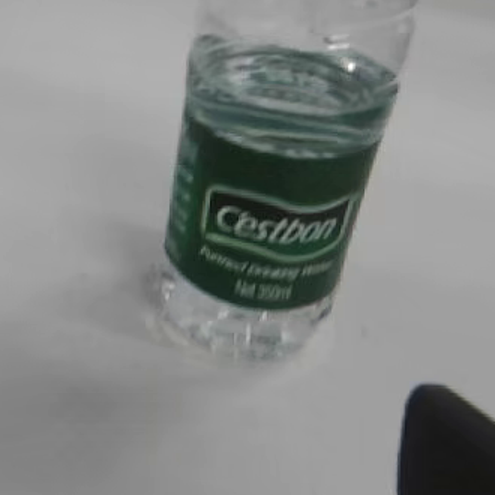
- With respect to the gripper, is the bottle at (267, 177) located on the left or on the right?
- Right.
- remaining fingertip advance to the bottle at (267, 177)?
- Roughly 9.1 cm.
